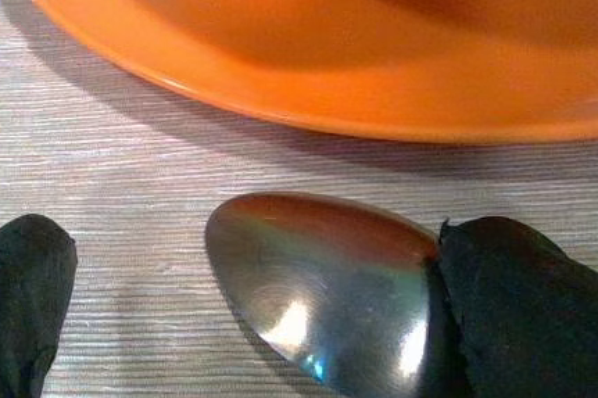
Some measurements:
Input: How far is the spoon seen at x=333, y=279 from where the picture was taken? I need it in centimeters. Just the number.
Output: 10.5
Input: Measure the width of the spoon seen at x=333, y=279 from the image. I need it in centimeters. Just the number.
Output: 3.6
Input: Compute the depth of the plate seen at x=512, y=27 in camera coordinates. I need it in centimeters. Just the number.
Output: 13.5
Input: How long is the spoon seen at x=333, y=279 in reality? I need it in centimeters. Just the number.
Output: 5.4
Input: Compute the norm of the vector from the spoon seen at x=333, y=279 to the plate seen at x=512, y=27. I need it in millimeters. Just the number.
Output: 81
